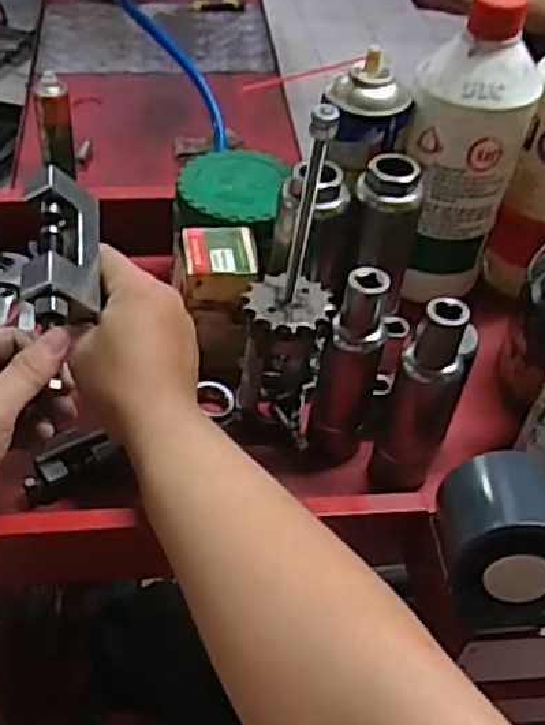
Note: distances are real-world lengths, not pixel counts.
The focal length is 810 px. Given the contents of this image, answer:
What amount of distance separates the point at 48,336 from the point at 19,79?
7.624 feet

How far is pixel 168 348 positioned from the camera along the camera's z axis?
49.8 centimetres

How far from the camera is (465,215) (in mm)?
659

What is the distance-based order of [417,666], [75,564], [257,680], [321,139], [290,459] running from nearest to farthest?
1. [417,666]
2. [257,680]
3. [321,139]
4. [290,459]
5. [75,564]

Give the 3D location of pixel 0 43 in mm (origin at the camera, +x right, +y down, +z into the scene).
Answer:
(-871, -1003, 2681)

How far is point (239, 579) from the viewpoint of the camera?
14.22 inches

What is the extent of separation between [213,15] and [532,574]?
2451 mm

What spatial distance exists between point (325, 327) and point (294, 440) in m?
0.09

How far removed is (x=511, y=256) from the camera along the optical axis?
0.72 metres

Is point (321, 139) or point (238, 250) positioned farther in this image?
point (238, 250)

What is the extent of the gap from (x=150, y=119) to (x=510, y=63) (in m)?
1.51

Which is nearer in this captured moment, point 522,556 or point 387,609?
point 387,609

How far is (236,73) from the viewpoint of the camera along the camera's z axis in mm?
2287

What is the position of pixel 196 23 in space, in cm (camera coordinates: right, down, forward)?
(-23.1, -96.7, 250.5)

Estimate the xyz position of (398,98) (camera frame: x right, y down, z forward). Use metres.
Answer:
(0.088, -0.185, 0.623)

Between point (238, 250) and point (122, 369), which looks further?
point (238, 250)

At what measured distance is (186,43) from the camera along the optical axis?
2.41m

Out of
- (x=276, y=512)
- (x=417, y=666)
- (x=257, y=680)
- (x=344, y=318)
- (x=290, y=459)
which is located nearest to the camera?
(x=417, y=666)

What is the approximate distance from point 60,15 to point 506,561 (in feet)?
8.14

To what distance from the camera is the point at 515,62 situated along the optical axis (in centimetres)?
60.1

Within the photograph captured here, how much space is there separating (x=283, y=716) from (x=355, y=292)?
0.26m

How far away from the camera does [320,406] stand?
556mm

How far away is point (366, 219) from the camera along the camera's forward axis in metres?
0.60
